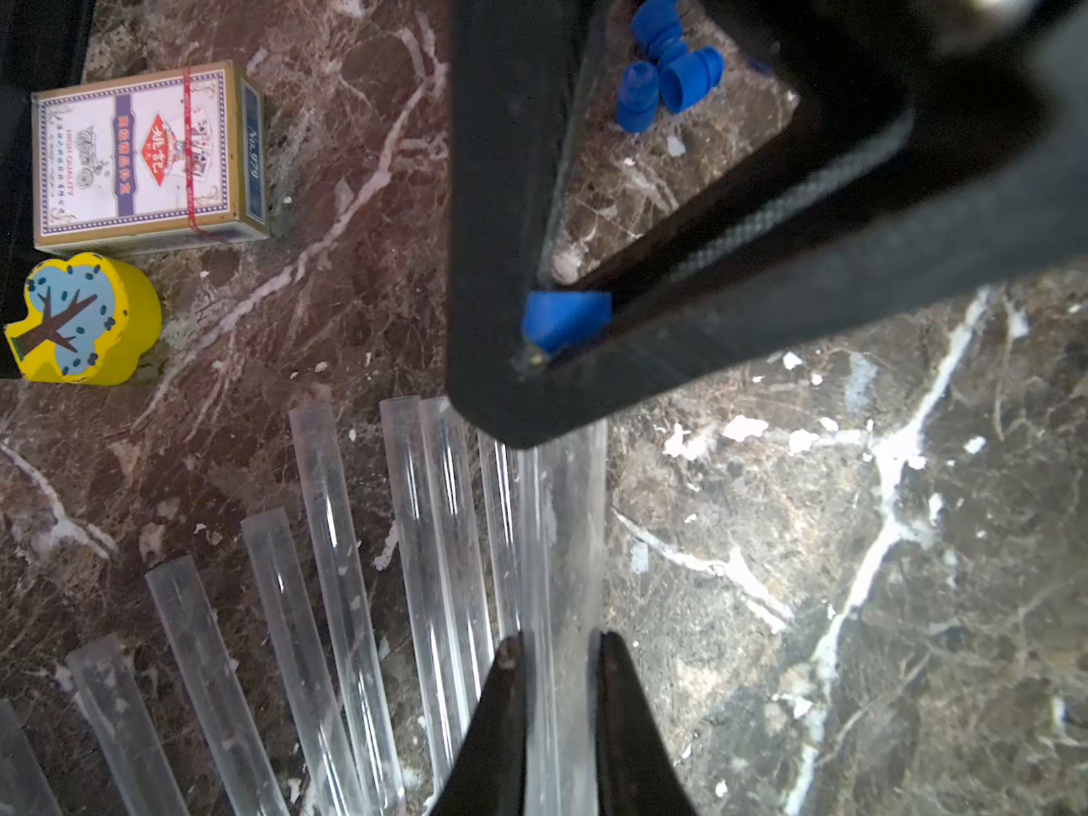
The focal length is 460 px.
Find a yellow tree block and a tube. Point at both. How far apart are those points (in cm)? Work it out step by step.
Yellow tree block: at (89, 328), depth ≈ 18.3 cm
Tube: at (313, 419), depth ≈ 18.5 cm
Difference in the image plane ≈ 9.4 cm
Depth difference = 18.5 - 18.3 = 0.2 cm
Straight-line distance = sqrt(difference in the image plane^2 + depth difference^2) = sqrt(9.4^2 + 0.2^2) = 9.4 cm
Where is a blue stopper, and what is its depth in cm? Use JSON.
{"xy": [693, 73], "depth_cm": 16.2}
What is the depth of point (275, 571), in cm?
18.4
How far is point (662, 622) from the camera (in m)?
0.170
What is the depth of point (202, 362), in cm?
19.3
